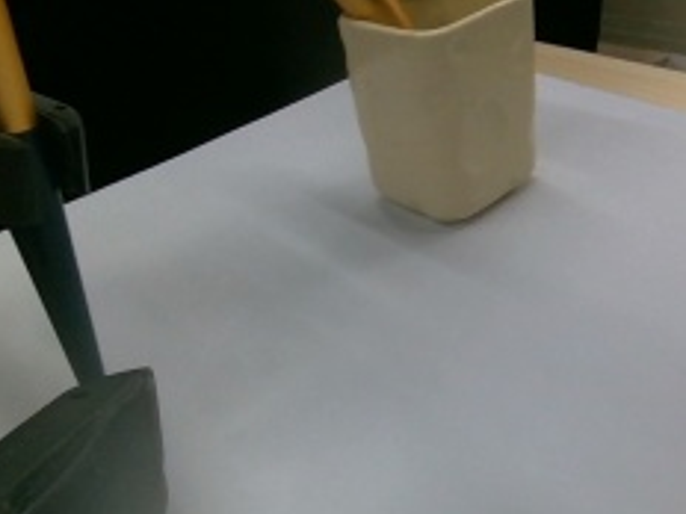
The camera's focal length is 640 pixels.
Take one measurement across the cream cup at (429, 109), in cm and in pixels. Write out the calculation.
Real size ≈ 9.8 cm
Endpoints: (356, 109), (533, 109)
Size in the image = 533 - 356 = 177 px
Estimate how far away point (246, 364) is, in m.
0.311
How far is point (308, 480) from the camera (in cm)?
25.5
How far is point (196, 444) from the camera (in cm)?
27.9
